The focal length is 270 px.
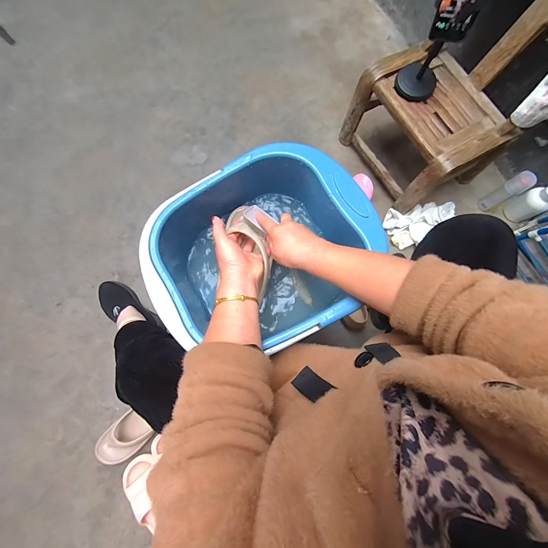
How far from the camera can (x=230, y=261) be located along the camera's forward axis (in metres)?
0.40

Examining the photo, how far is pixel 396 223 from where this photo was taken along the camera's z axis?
922 mm

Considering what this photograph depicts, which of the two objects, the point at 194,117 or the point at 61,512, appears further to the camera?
the point at 194,117

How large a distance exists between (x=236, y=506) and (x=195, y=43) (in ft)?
4.92

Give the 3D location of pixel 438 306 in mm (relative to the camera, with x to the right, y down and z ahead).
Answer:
(178, 35, 293)

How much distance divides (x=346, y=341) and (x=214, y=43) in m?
1.30

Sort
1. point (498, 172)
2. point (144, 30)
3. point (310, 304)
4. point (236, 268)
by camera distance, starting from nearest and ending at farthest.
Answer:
1. point (236, 268)
2. point (310, 304)
3. point (498, 172)
4. point (144, 30)

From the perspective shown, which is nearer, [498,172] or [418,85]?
[418,85]

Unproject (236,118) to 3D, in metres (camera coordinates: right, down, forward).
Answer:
(-0.147, -0.602, 1.051)

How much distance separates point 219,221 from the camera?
1.427ft

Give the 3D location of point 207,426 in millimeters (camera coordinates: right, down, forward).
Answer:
(-64, 147, 261)

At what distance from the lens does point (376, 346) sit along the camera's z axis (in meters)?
0.34

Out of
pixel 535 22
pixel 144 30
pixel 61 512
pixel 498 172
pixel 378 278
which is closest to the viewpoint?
pixel 378 278

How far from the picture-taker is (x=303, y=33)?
1146mm

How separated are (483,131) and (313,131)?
0.56m

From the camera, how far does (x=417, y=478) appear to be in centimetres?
17.7

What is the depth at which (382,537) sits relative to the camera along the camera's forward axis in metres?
0.14

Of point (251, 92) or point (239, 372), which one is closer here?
point (239, 372)

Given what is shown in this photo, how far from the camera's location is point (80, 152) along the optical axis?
104.9cm

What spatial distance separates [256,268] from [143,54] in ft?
4.13

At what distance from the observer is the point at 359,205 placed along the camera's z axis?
44.9 centimetres

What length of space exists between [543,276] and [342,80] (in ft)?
3.34

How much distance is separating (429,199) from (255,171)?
2.585 feet
